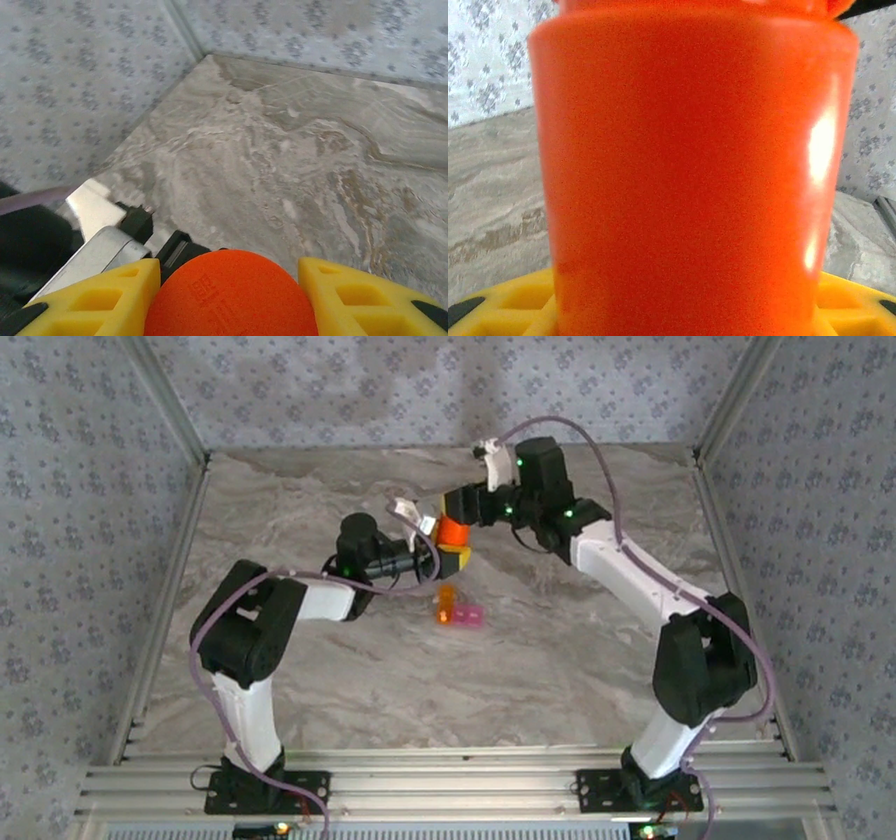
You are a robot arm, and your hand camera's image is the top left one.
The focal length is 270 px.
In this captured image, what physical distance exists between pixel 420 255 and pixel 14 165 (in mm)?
714

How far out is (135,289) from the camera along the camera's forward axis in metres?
0.070

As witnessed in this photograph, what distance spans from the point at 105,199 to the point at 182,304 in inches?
3.02

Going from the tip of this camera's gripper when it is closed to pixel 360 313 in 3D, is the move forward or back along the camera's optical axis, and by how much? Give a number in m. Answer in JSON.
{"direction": "back", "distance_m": 0.035}

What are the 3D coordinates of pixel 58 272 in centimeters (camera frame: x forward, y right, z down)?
(10.3, -6.3, 4.0)

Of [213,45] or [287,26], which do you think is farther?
[213,45]

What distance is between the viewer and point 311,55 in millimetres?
502

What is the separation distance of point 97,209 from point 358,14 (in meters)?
0.429

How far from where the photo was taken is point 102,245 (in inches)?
4.31

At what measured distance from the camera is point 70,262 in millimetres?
105

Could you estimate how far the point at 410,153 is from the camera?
34.1cm

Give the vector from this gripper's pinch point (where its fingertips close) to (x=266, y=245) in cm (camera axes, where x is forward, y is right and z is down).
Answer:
(25.9, 5.3, 6.4)

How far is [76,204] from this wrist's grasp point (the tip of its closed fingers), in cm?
8.3

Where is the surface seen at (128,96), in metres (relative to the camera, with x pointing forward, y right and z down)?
(0.678, -0.240, -0.178)

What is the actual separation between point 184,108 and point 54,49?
280mm

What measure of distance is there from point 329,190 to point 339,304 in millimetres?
317

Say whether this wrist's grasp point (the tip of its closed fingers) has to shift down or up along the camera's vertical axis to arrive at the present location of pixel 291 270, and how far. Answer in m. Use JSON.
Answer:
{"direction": "down", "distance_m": 0.085}

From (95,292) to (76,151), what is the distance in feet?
2.159

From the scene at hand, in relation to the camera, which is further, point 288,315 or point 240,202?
point 240,202

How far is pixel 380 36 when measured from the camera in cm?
38.8

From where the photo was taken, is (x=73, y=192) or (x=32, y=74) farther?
(x=32, y=74)

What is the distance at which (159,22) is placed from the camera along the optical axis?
0.661 metres

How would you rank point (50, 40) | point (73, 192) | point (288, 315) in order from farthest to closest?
point (50, 40) > point (73, 192) > point (288, 315)

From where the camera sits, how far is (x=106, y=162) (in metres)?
0.619

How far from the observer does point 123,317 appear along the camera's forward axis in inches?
2.39

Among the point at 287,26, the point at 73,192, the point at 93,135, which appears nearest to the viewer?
the point at 73,192

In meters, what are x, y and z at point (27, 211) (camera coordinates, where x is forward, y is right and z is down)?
(0.161, -0.117, 0.025)
